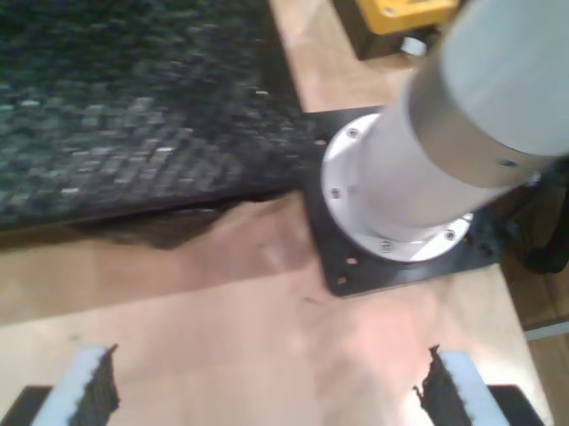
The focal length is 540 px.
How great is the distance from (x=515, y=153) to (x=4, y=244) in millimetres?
306

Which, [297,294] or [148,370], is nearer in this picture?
[148,370]

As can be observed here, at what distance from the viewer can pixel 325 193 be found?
39.8cm

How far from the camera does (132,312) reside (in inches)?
13.85

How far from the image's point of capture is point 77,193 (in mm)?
273

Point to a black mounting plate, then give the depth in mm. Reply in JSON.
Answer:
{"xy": [356, 275], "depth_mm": 392}

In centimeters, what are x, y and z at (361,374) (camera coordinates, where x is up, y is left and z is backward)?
(-10.8, -5.2, -37.4)

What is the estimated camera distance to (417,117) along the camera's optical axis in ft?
0.98

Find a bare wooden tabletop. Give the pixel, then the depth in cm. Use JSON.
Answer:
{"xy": [222, 311], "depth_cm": 36.5}

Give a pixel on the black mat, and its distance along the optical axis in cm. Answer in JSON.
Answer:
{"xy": [133, 106], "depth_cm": 29.4}

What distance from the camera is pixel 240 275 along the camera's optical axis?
1.234 ft

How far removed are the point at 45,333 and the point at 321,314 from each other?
178 mm

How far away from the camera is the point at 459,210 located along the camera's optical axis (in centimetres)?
33.8

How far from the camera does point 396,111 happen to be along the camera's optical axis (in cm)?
32.4

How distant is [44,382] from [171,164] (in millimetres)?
158

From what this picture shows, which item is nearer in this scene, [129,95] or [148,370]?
[129,95]

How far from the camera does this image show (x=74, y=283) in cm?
35.0

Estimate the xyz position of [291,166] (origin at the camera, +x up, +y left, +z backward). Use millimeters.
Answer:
(29, -3, -308)

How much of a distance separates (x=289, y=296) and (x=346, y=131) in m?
0.14

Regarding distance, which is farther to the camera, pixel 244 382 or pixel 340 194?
pixel 340 194
